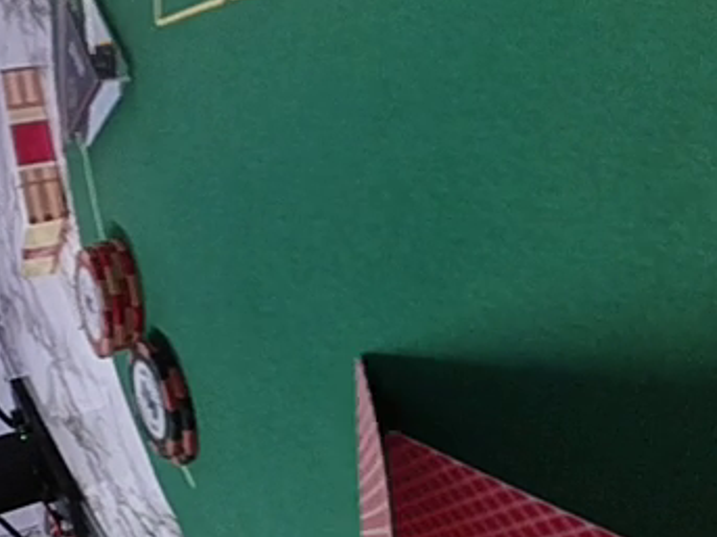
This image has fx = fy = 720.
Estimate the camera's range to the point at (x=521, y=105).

9.2 cm

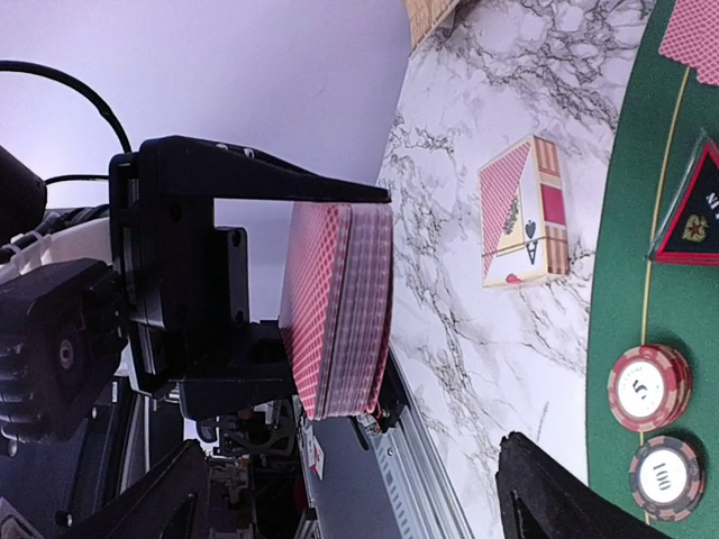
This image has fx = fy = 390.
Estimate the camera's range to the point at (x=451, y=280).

33.9 cm

